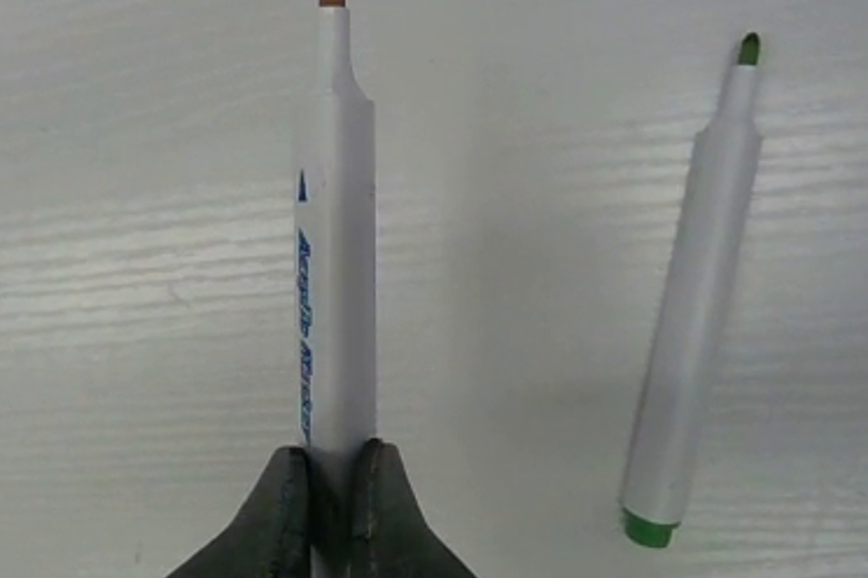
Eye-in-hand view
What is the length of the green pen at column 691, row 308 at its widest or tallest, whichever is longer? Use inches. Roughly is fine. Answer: roughly 4 inches
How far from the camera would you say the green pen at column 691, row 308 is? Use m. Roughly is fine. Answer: roughly 0.20 meters
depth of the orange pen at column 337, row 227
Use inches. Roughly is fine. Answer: roughly 5 inches
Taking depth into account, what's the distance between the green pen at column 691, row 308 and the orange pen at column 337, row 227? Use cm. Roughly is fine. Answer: roughly 10 centimeters
